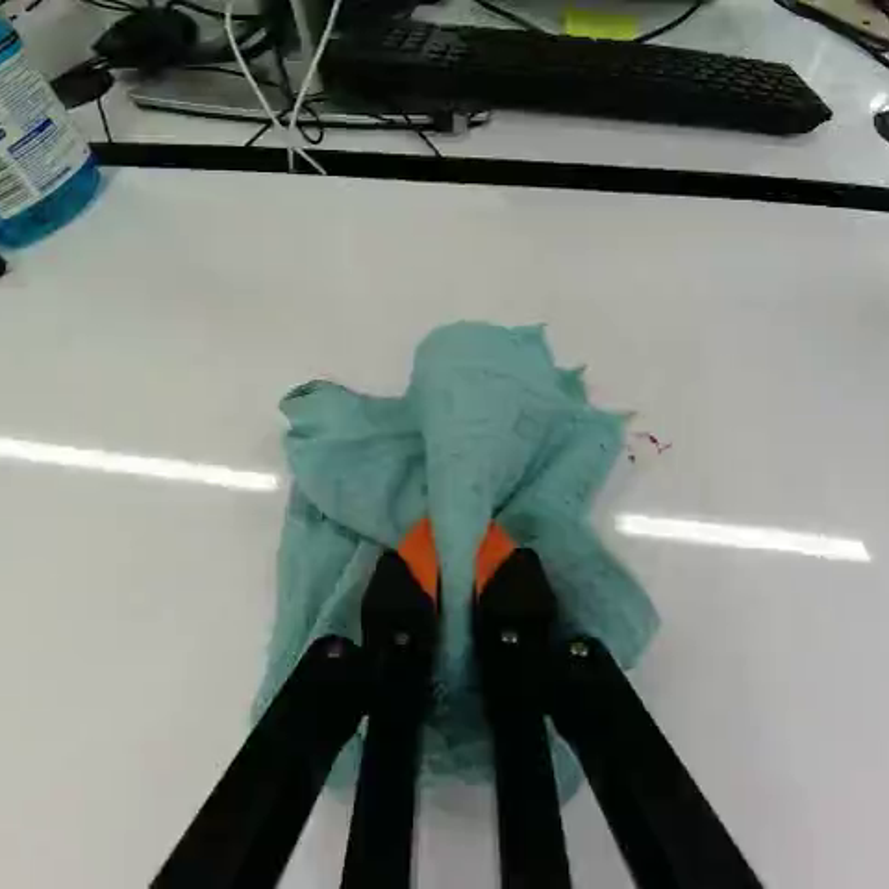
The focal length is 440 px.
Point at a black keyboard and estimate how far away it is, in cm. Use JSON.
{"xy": [404, 60], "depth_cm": 37.4}
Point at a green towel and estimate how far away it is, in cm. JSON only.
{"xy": [495, 434], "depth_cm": 17.8}
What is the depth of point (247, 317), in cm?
28.9
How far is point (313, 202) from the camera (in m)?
0.346
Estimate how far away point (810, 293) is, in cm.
30.2
